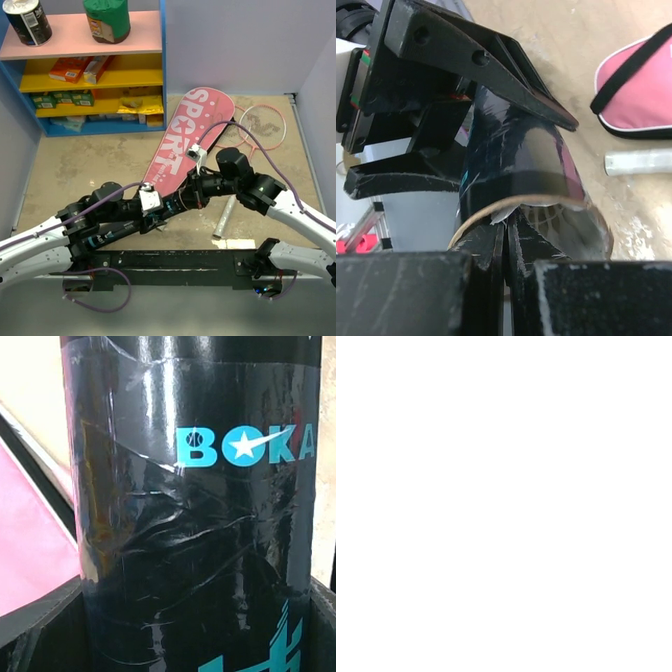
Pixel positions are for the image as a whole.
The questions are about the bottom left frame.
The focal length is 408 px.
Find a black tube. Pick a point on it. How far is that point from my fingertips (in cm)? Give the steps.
Where the fingertips would meet: at (200, 577), depth ≈ 14.8 cm
Black tube: at (194, 518), depth ≈ 8.2 cm
Ahead = object depth - fingertip depth = 8.2 - 14.8 = -6.6 cm
Right of the fingertips ≈ 0.3 cm
Down from the fingertips ≈ -2.3 cm
Distance = √(ahead² + right² + down²) = √((-6.6)² + 0.3² + (-2.3)²) = 7.0 cm
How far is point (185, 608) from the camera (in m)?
0.087
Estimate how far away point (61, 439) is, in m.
0.367
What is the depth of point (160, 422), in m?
0.078
